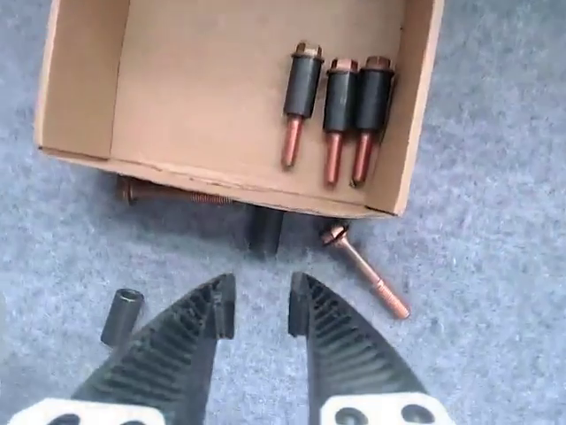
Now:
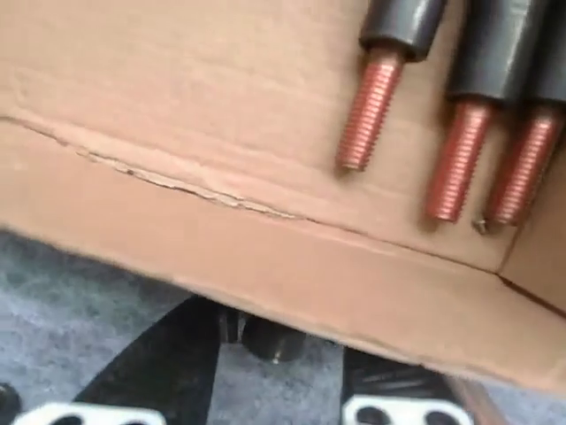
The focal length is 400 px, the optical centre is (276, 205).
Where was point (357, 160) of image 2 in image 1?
[290, 162]
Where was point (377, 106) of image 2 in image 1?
[294, 138]
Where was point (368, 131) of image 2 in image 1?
[292, 149]
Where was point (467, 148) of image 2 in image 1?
[335, 151]
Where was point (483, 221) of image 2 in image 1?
[352, 182]
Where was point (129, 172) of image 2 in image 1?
[190, 178]
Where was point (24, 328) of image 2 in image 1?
[144, 260]
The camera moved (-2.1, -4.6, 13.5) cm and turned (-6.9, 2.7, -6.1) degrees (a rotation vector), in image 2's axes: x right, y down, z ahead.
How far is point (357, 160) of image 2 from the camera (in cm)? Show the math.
Same point in image 1: (290, 162)
Lens distortion: small
Without the rotation = (290, 162) rotated by (6.9, -2.7, 6.1) degrees = (278, 113)
Disparity in x = 278 - 357 = -79 px
Pixels from centre = 278 - 276 = 2 px
Depth = (focal length * move right - pixels from centre * move ahead) / disparity = (400 * (-2.1) - 2 * 13.5) / (-79) = (-840 - 27) / (-79) = -867 / (-79) = 11.0 cm
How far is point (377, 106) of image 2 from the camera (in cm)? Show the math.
Same point in image 1: (294, 138)
Lens distortion: small
Without the rotation = (294, 138) rotated by (6.9, -2.7, 6.1) degrees = (285, 89)
Disparity in x = 285 - 377 = -92 px
Pixels from centre = 285 - 276 = 9 px
Depth = (focal length * move right - pixels from centre * move ahead) / disparity = (400 * (-2.1) - 9 * 13.5) / (-92) = (-840 - 121.5) / (-92) = -961.5 / (-92) = 10.5 cm
